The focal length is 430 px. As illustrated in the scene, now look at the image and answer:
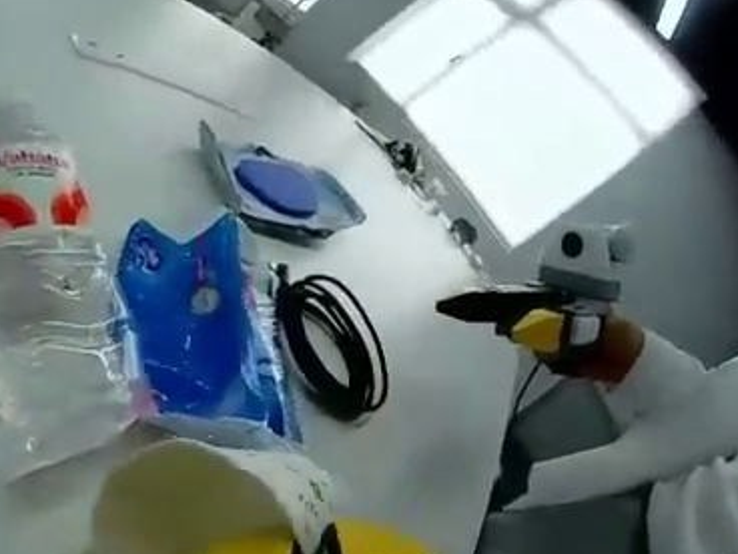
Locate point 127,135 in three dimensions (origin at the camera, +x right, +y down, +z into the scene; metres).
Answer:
(-0.184, -0.119, 0.282)

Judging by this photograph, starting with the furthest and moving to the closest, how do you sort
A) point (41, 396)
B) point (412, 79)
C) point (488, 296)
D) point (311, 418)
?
point (412, 79), point (488, 296), point (311, 418), point (41, 396)

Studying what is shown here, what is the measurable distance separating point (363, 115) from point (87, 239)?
110.33 inches

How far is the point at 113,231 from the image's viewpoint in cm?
21.1

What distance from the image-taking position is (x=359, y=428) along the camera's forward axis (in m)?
0.29

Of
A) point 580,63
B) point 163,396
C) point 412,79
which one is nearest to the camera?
point 163,396

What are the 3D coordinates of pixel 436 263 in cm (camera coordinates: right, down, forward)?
(15.2, -3.1, 94.8)

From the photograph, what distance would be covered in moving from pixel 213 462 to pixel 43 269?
83 mm

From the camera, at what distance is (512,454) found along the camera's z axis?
3.698 feet

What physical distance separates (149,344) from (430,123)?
105.91 inches

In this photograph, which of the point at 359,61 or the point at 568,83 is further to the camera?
the point at 359,61

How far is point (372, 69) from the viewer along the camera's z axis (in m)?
2.74

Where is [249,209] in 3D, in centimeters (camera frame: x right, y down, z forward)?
(-9.6, -5.7, 33.6)

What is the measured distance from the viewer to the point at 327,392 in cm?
26.7

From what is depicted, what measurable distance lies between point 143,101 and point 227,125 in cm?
13.7

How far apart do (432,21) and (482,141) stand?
0.98 meters

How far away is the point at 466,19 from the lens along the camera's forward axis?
2.49 m

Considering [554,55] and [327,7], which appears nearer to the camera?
[554,55]

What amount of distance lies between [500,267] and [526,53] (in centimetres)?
143.9

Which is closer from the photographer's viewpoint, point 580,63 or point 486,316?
point 486,316

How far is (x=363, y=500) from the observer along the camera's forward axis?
243 mm

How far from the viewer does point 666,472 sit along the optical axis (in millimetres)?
308

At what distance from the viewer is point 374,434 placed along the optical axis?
0.30 metres
